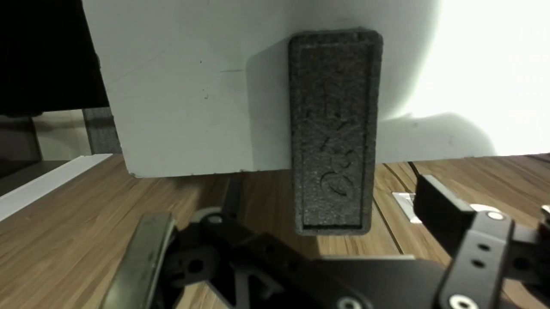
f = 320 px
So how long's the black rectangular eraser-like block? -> That's around 11.9 centimeters.
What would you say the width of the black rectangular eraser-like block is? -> Something like 4.6 centimeters.
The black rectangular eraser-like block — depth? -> 16.5 centimeters, roughly.
